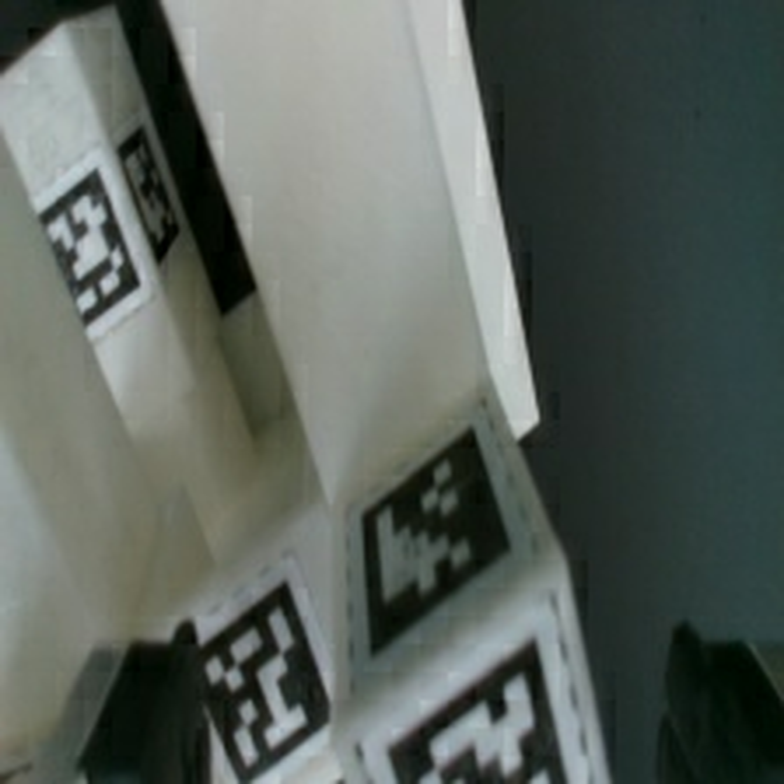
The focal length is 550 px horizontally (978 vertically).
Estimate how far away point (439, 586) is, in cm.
7.2
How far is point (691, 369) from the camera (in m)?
0.214
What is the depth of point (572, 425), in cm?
21.3
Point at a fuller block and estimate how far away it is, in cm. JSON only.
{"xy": [467, 656], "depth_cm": 6.6}
